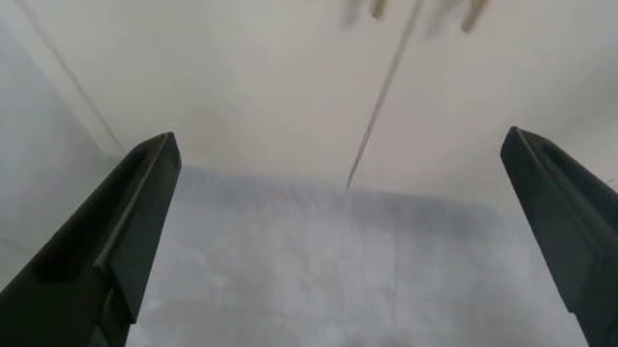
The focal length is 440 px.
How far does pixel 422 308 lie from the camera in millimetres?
831

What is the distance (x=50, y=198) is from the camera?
0.61 metres

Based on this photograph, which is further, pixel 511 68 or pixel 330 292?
pixel 330 292

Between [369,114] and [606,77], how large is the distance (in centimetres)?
26.6

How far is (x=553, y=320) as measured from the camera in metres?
0.86

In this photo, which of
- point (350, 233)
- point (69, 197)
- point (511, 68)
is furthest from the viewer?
point (350, 233)

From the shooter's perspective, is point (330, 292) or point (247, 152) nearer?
point (247, 152)

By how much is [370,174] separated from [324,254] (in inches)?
8.39

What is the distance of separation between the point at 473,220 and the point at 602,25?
1.879 ft

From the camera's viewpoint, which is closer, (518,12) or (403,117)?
(518,12)

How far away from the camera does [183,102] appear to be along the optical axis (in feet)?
1.88

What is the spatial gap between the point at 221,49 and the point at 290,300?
1.660 feet

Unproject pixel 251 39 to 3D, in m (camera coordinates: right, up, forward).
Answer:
(-0.061, 0.140, 0.456)

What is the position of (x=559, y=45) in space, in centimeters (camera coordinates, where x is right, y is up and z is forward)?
(24.8, 12.7, 42.5)

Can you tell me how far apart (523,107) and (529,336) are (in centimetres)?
53.0

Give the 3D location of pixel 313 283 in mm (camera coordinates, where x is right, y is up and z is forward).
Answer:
(9, -209, 827)

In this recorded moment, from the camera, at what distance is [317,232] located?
0.87 metres

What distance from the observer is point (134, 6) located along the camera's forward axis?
0.42 meters

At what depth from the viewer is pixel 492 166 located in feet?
2.16

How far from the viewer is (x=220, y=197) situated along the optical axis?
2.861ft

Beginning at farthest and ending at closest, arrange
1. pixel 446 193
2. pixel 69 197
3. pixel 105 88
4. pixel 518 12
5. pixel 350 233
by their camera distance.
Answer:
pixel 350 233, pixel 446 193, pixel 69 197, pixel 105 88, pixel 518 12

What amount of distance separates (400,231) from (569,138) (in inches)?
15.35

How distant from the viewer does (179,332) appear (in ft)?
2.54
